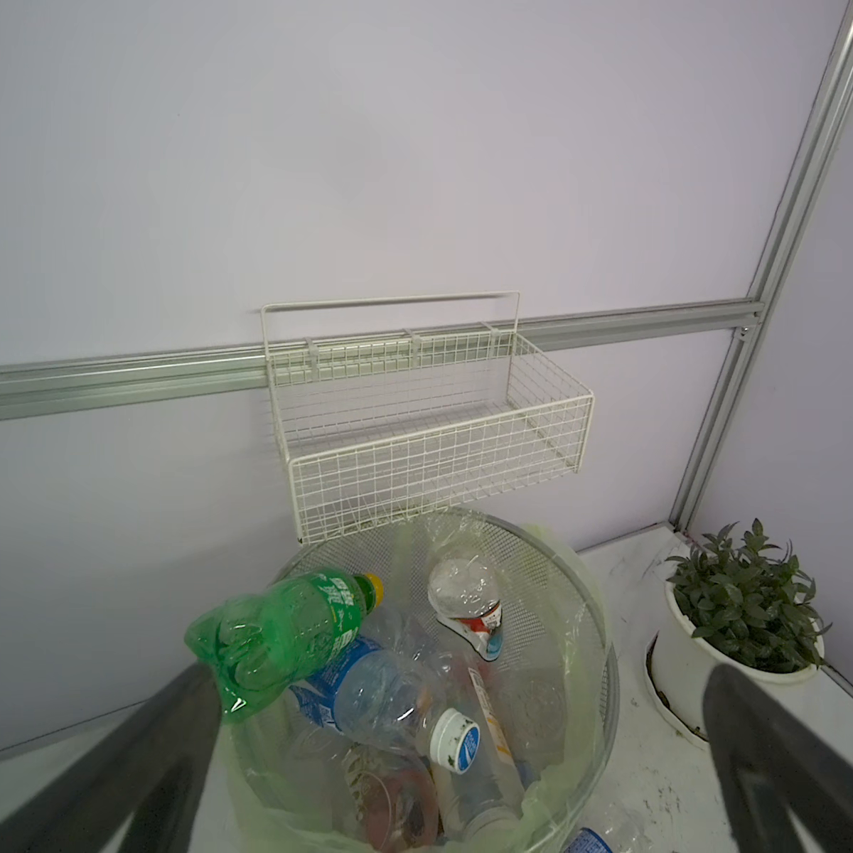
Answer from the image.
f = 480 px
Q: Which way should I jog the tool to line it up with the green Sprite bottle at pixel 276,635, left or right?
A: left
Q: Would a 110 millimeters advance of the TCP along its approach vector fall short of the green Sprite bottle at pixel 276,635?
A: yes
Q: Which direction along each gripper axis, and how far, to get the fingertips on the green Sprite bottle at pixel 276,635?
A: 106 millimeters to the left, 139 millimeters down, 135 millimeters forward
